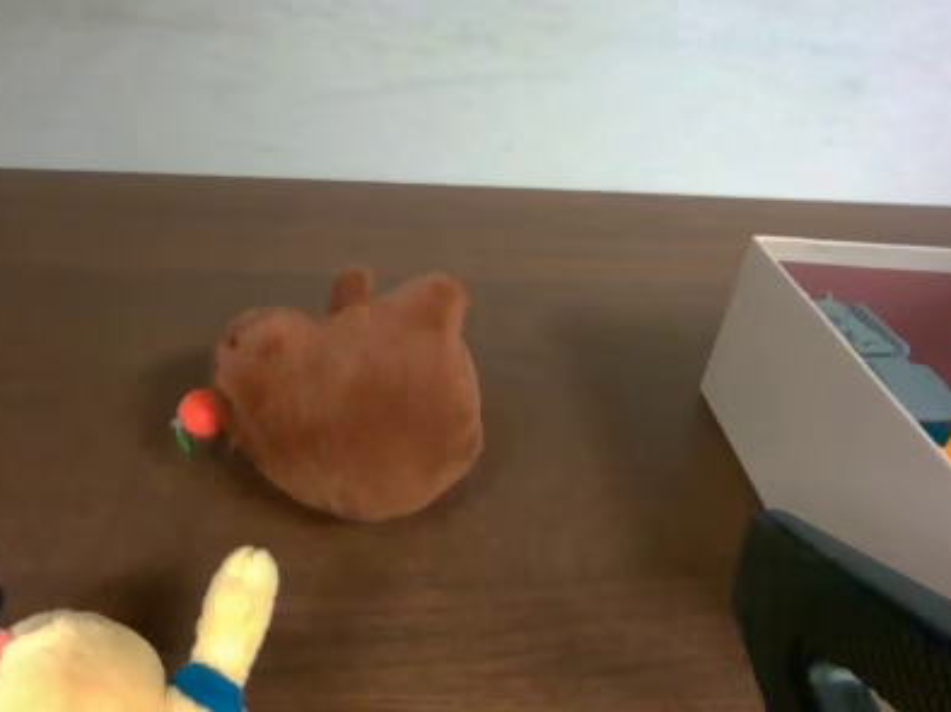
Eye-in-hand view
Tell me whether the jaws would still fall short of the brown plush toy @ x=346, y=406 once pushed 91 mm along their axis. yes
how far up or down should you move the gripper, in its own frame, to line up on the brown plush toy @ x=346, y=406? down by 102 mm
